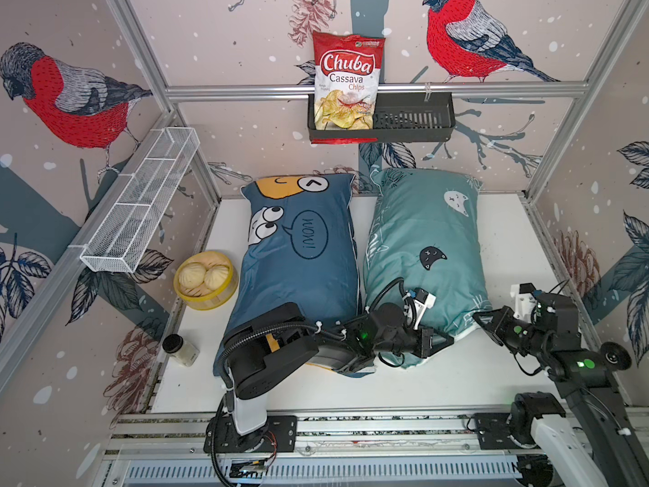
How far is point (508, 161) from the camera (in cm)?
117.7
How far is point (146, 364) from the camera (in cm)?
87.9
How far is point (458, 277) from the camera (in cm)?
84.3
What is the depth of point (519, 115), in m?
1.035
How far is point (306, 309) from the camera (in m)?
0.808
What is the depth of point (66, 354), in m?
0.641
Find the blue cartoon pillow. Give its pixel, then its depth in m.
(298, 248), 0.901 m
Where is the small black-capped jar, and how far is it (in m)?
(181, 351), 0.788 m
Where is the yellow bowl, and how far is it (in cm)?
(207, 280), 94.5 cm
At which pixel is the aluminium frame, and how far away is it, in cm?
(49, 290), 57.9 cm
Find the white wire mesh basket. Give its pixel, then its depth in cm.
(120, 243), 71.0 cm
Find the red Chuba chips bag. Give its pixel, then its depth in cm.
(348, 67), 84.5 cm
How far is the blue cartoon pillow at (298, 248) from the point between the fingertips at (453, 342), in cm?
45.5
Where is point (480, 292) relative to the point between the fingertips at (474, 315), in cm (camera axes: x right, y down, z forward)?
4.1, -4.0, 7.0
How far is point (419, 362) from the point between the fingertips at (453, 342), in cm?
11.4
